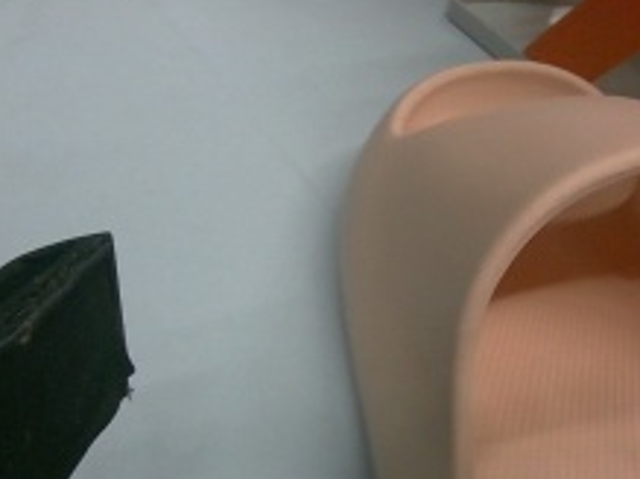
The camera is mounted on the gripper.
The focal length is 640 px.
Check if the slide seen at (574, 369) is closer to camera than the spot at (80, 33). yes
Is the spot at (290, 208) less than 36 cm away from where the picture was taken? yes
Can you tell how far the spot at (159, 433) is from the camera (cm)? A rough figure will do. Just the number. 16
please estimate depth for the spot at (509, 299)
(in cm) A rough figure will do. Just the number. 18
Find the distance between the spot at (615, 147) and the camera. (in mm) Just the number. 117
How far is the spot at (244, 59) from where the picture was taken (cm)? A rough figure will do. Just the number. 30
